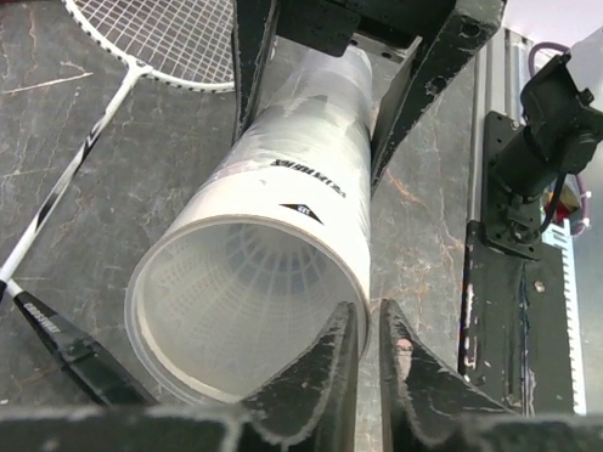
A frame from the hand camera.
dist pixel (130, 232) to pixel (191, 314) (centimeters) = 26
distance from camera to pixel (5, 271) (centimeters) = 34
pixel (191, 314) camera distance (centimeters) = 16
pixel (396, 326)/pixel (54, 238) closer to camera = pixel (396, 326)
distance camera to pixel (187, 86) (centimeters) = 48
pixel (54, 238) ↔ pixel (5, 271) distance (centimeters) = 5
